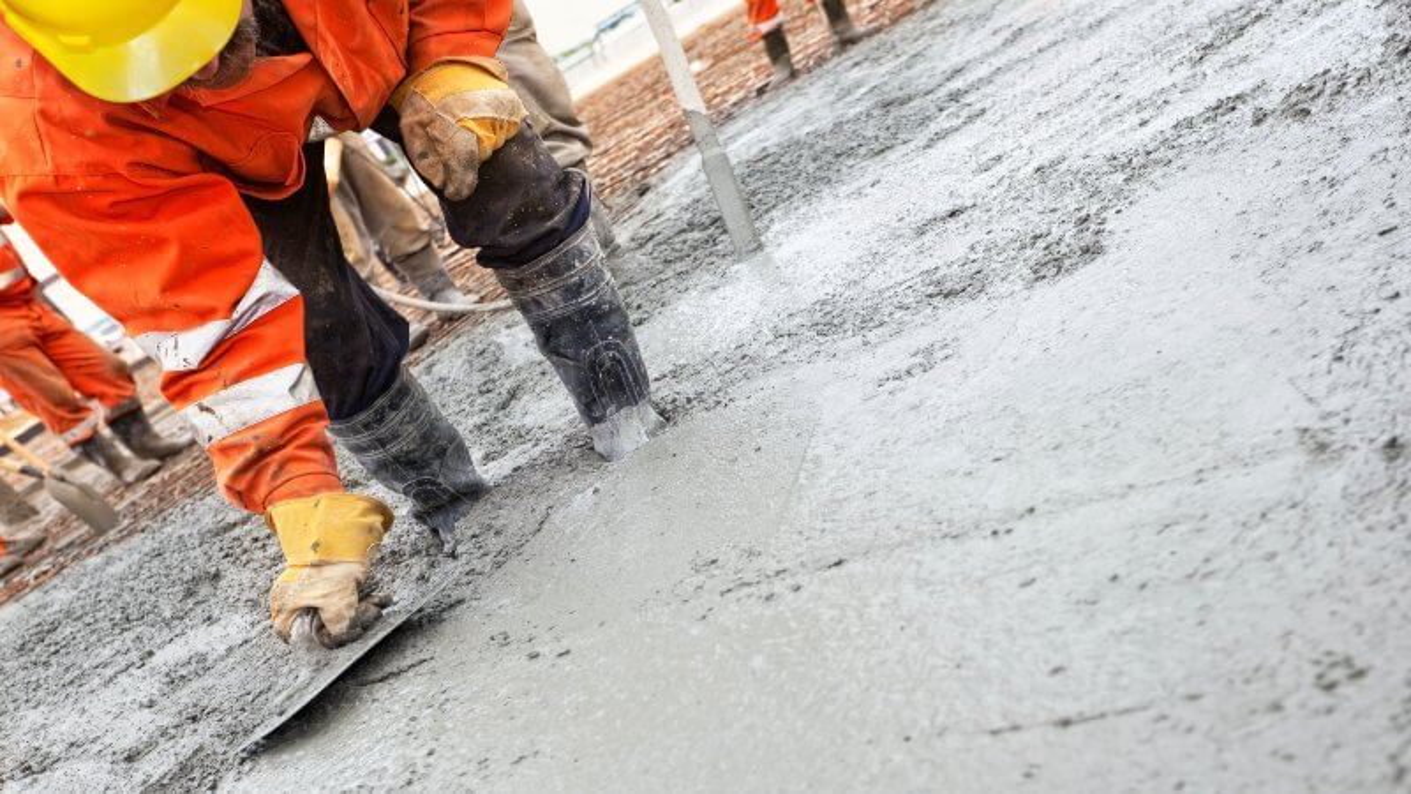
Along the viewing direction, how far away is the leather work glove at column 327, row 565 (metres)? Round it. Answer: The camera is 1.86 m from the leather work glove at column 327, row 565.
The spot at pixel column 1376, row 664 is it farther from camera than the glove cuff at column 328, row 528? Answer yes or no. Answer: No.
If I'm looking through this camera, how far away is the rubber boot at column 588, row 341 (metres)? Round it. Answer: Roughly 2.09 m from the viewpoint.
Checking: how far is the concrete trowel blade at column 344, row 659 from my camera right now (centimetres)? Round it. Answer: 187 cm from the camera.
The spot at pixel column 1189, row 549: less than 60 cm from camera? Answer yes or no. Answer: No.
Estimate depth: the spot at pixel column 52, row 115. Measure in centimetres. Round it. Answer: 171 cm.
